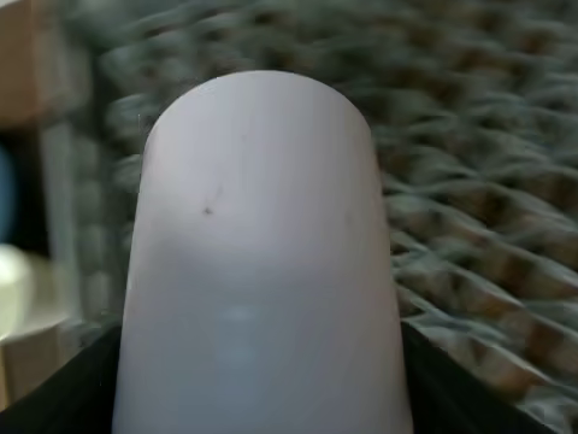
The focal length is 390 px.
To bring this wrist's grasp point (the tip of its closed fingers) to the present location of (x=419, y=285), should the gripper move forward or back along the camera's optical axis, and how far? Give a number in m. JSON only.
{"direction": "forward", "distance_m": 0.232}

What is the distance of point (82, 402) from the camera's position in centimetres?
7.3

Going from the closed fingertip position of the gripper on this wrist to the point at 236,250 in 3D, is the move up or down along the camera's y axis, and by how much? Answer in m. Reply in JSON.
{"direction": "up", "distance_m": 0.028}

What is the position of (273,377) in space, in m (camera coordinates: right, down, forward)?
(-0.003, 0.027, 0.067)

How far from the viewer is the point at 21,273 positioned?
0.296m

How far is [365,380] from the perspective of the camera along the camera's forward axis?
74 mm

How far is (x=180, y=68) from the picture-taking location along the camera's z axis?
0.387 metres

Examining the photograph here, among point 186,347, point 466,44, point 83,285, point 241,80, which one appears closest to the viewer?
point 186,347

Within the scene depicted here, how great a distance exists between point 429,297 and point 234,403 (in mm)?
286

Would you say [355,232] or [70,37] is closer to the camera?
[355,232]

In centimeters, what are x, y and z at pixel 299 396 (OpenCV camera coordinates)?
(0.2, 3.1, 6.7)

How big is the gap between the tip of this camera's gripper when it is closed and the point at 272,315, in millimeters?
30

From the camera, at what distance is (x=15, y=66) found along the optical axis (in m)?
0.426

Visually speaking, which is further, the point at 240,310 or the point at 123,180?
the point at 123,180

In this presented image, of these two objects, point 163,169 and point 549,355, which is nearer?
point 163,169

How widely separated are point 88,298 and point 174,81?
0.225 meters

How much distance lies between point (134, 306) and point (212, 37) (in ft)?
1.213

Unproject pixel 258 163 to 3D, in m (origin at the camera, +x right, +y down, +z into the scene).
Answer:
(-0.007, -0.011, 0.082)

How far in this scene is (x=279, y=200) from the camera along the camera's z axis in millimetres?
79

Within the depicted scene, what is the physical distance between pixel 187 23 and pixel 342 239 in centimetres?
38.6

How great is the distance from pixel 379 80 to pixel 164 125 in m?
0.306

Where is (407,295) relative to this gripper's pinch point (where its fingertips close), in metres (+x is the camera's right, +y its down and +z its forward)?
(0.104, 0.029, 0.230)

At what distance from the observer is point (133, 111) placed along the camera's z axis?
0.385 m

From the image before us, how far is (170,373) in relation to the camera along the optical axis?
0.069 meters

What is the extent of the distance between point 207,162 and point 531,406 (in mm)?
325

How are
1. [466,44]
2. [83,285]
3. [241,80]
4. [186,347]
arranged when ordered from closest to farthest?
[186,347] < [241,80] < [83,285] < [466,44]

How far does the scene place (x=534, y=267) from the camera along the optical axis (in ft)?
1.029
